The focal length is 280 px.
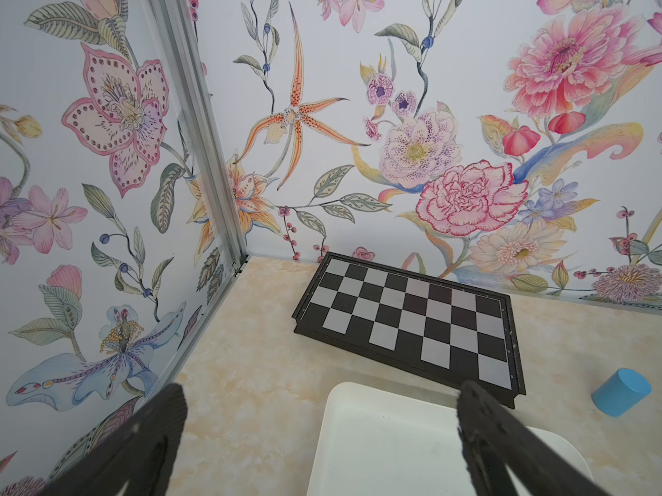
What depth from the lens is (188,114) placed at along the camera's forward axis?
428 mm

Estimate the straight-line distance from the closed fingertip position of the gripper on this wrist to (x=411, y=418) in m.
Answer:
0.32

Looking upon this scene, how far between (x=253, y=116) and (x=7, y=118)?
0.929 feet

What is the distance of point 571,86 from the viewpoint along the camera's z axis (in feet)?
1.14

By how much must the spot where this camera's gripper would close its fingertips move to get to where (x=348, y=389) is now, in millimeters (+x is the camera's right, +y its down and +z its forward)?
(24, 117, 257)

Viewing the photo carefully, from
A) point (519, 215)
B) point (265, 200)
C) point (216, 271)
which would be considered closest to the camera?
point (519, 215)

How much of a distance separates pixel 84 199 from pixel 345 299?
0.36 meters

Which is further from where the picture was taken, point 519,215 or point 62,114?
point 519,215

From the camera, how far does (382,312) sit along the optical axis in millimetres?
436

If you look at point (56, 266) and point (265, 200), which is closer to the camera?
point (56, 266)

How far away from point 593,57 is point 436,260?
330mm

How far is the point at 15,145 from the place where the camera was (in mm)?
238

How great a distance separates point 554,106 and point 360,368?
0.42 m

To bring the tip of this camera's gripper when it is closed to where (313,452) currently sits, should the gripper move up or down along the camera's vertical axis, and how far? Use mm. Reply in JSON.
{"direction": "down", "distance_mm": 177}

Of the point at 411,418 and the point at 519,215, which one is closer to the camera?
the point at 411,418

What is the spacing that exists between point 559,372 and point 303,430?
36.1 cm

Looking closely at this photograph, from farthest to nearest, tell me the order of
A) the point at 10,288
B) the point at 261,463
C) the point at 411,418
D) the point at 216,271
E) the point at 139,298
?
the point at 216,271
the point at 139,298
the point at 411,418
the point at 261,463
the point at 10,288

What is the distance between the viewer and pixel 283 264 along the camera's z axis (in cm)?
57.5

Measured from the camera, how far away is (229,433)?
0.35 metres

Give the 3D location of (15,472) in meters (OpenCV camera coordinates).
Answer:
(-0.314, 0.209, 0.271)

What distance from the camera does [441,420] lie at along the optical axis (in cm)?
34.7

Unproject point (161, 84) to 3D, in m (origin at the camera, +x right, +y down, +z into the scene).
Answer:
(-0.240, -0.216, 0.381)

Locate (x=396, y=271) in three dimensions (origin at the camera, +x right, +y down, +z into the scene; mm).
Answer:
(115, 39, 501)

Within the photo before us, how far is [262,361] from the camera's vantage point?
41.6cm

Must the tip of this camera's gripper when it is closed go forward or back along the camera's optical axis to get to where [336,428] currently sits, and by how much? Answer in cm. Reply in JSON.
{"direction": "forward", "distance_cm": 25.2}

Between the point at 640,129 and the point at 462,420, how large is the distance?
0.48 metres

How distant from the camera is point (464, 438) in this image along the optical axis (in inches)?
3.75
